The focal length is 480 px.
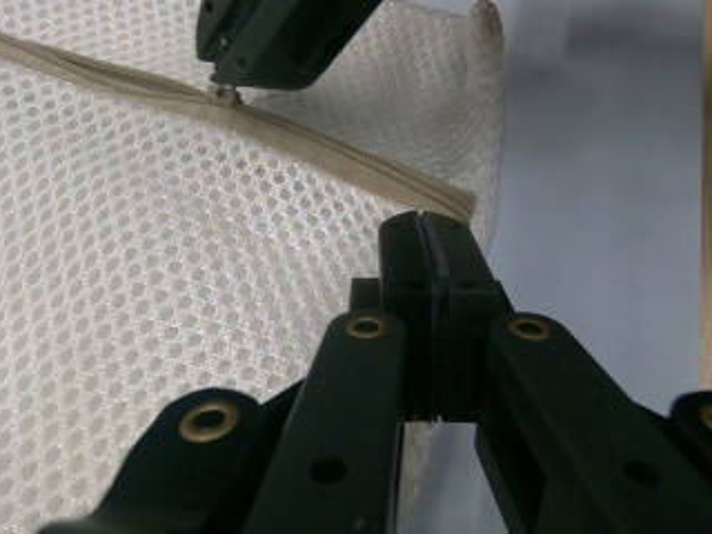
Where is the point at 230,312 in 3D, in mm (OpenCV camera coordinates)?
(-25, 9, 99)

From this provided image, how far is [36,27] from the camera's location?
0.448 feet

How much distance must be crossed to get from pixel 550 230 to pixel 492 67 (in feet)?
0.168

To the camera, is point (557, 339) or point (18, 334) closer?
point (557, 339)

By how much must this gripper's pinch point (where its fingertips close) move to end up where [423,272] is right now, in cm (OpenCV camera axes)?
(-0.8, -0.1, -4.4)

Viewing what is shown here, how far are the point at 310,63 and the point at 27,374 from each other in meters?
0.086

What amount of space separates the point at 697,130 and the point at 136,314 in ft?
0.521

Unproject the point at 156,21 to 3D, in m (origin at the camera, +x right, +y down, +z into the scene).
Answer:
(-0.057, -0.071, 0.143)

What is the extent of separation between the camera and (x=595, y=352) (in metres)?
0.104

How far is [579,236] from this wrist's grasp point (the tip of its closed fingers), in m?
0.041

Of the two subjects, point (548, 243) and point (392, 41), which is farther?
point (392, 41)

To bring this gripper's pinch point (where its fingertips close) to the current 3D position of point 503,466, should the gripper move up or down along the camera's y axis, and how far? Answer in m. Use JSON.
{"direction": "down", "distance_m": 0.023}

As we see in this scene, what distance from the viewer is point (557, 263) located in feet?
0.374

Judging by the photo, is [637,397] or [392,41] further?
[392,41]

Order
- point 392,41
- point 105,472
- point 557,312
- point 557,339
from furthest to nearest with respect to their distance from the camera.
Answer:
point 392,41 → point 557,312 → point 105,472 → point 557,339

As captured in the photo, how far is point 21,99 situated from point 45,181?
2.4cm

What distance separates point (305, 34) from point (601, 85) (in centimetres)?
9.7

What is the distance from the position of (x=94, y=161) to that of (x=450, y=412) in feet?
0.322

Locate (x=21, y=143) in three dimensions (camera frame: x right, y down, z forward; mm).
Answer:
(-77, -29, 116)

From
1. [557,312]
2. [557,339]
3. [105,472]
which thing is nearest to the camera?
[557,339]

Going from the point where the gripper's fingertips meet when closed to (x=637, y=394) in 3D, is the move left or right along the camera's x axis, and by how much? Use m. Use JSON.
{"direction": "right", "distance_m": 0.043}

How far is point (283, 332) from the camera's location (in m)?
0.093

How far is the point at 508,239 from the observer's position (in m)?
0.117

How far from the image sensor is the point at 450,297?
6.0cm

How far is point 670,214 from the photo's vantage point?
0.400ft

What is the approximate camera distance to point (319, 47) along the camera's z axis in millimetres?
108

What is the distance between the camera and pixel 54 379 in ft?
0.310
